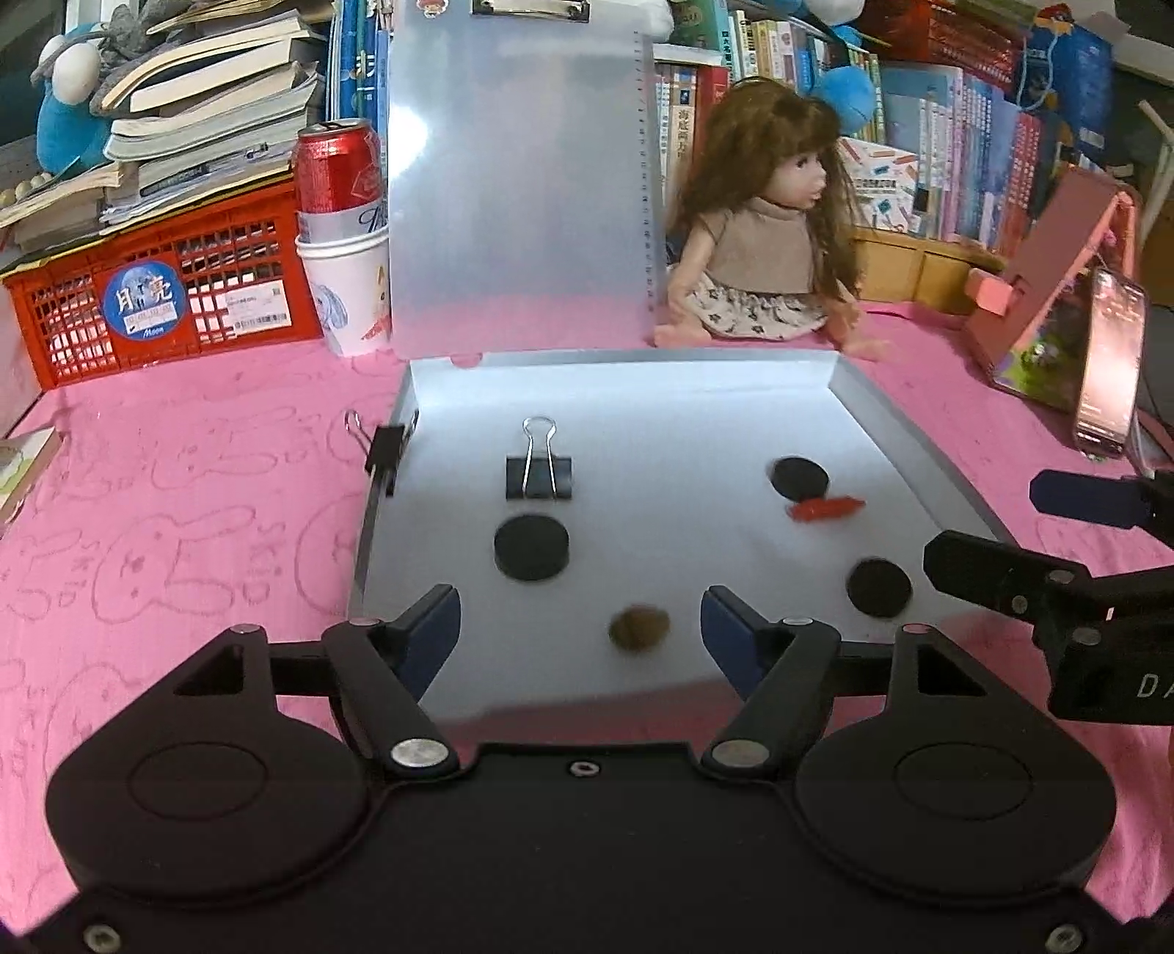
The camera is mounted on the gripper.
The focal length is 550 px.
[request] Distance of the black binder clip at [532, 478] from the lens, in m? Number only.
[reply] 0.275
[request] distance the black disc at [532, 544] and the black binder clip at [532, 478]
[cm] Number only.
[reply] 4.4
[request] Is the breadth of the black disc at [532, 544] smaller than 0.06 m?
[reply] yes
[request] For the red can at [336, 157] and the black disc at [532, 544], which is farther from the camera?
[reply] red can
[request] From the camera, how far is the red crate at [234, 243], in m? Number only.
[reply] 0.373
